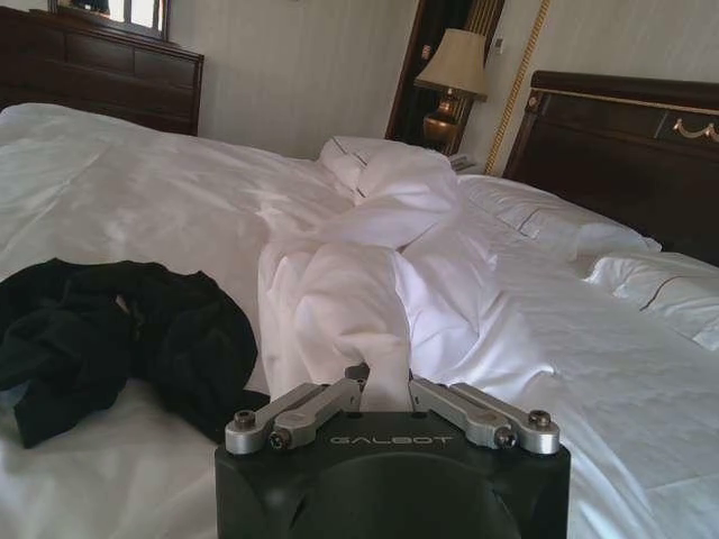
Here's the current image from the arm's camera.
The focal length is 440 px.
Input: In this picture, how far from the camera is the point at (713, 210)? (in m)
Output: 1.4 meters
Input: what is distance of the point at (345, 33) to the camera
(in m)
Output: 3.4 meters
Input: Given 5 meters, is the point at (358, 116) nearer the camera than that?
Output: yes
